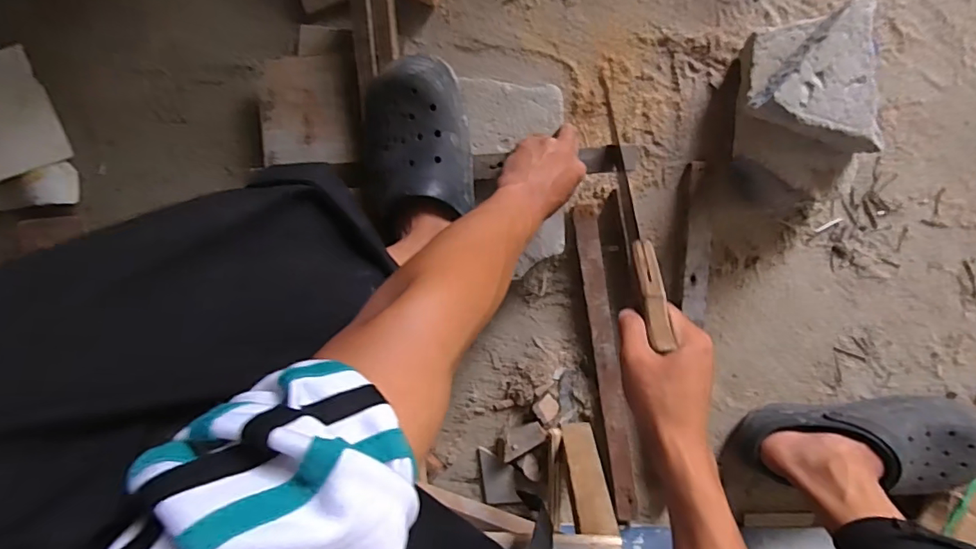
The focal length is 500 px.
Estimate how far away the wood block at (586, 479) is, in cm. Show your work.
Edge pixels: (576, 423), (598, 534)
Actual span ≈ 13.9 cm
Apparent span = √((598 − 576)² + (534 − 423)²) = 113 px
Distance from the camera = focal length × actual span / apparent span = 500 × 13.9 / 113 = 61.5 cm
